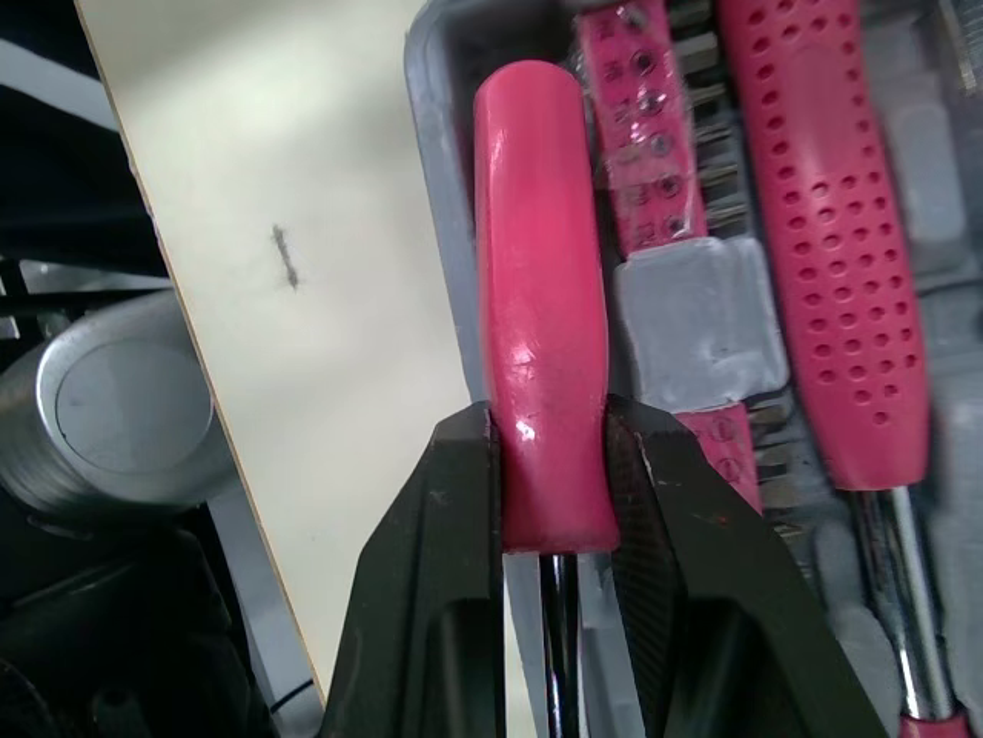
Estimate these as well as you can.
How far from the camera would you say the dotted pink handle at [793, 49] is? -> Approx. 10.9 centimeters.
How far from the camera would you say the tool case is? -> Approx. 10.9 centimeters.
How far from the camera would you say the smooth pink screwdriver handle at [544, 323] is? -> Approx. 9.2 centimeters.
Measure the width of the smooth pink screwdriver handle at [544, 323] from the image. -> Approx. 2.0 centimeters.
